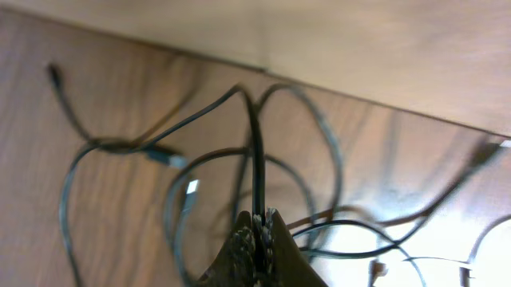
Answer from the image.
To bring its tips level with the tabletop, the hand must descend 15.6 cm.
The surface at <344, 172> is 0.0 cm above the tabletop.
